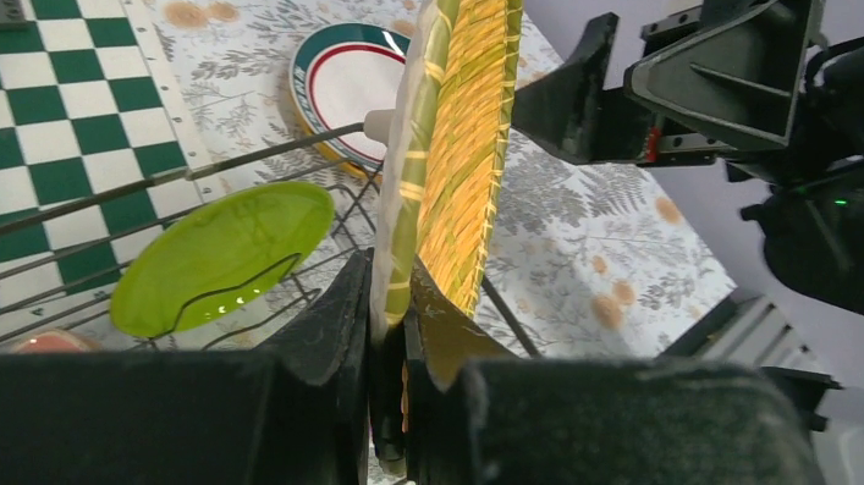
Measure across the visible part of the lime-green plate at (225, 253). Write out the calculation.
True span ≈ 14.3 cm
Edge pixels: (112, 319), (329, 194)
Span in the image = √((329 − 112)² + (319 − 194)²) = 250 px
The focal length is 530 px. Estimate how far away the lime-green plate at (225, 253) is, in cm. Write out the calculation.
Distance from the camera = focal length × true span / span in the image = 530 × 14.3 / 250 = 30.3 cm
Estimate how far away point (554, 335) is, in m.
0.506
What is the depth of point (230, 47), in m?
0.531
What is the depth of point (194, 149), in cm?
45.2
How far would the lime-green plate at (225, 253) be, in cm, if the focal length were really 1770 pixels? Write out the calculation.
Distance from the camera = focal length × true span / span in the image = 1770 × 14.3 / 250 = 101.2 cm
